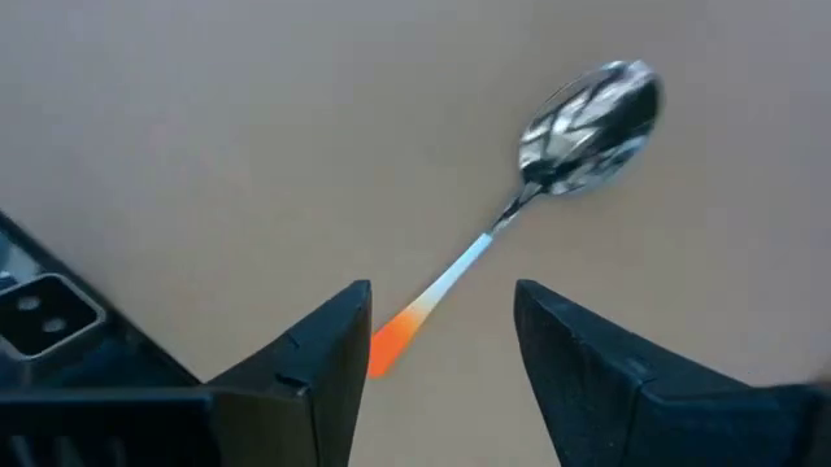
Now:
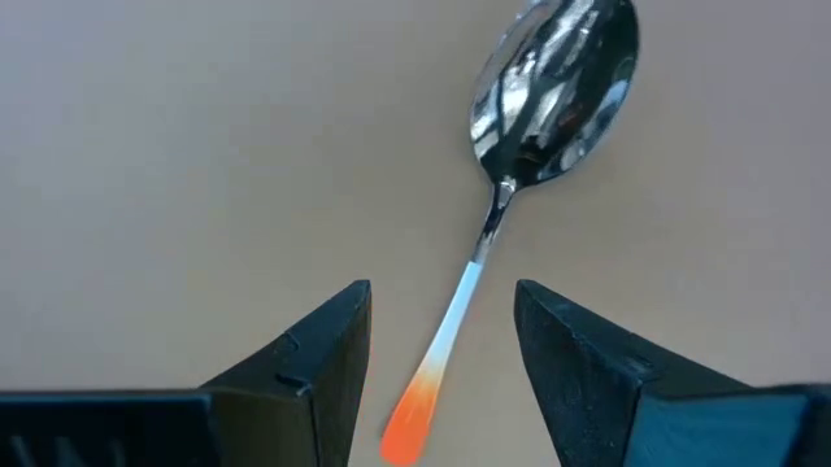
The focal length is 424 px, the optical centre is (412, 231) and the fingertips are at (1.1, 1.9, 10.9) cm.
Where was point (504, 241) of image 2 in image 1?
[515, 226]
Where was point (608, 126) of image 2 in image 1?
[624, 164]
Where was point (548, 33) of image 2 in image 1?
[598, 91]
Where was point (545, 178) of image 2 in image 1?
[564, 192]
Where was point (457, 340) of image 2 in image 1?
[452, 288]
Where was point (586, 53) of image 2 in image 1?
[618, 111]
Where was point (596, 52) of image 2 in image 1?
[624, 113]
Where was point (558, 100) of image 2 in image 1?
[589, 138]
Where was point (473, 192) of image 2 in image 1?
[505, 187]
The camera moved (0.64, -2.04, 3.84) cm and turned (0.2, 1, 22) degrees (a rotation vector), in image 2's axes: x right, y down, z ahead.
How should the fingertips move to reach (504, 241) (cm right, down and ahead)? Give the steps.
Match in image 1: (515, 226)
Lens distortion: small
With the camera's turn undone = (515, 226) rotated by (-0.2, -1, -22) degrees = (498, 191)
Shift in y = 191 - 241 = -50 px
Pixels from centre = 191 - 231 = -40 px
Depth = (focal length * move down - pixels from centre * move ahead) / shift = (424 * (-2.04) - (-40) * 3.84) / (-50) = (-864.96 - (-153.6)) / (-50) = -711.36 / (-50) = 14.2 cm
Right of the camera = (x - centre x) * depth / focal length = (504 - 412) * 14.2 / 424 = 3.1 cm
Down from the camera = (y - centre y) * depth / focal length = (241 - 231) * 14.2 / 424 = 0.3 cm
From the fingertips = (right, down, depth) - fingertips = (3.1, 0.3, 14.2) - (1.1, 1.9, 10.9) = (2.0, -1.6, 3.3) cm
If I closed now, would that point be between the fingertips? no
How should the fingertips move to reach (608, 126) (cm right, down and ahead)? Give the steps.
Match in image 1: (624, 164)
Lens distortion: small
With the camera's turn undone = (624, 164) rotated by (-0.2, -1, -22) degrees = (575, 94)
Shift in x = 575 - 608 = -33 px
Pixels from centre = 575 - 412 = 163 px
Depth = (focal length * move right - pixels from centre * move ahead) / shift = (424 * 0.64 - 163 * 3.84) / (-33) = (271.36 - 625.92) / (-33) = -354.56 / (-33) = 10.7 cm
Right of the camera = (x - centre x) * depth / focal length = (608 - 412) * 10.7 / 424 = 4.9 cm
Down from the camera = (y - centre y) * depth / focal length = (126 - 231) * 10.7 / 424 = -2.6 cm
From the fingertips = (right, down, depth) - fingertips = (4.9, -2.6, 10.7) - (1.1, 1.9, 10.9) = (3.8, -4.5, -0.2) cm
If I closed now, would that point be between the fingertips? no
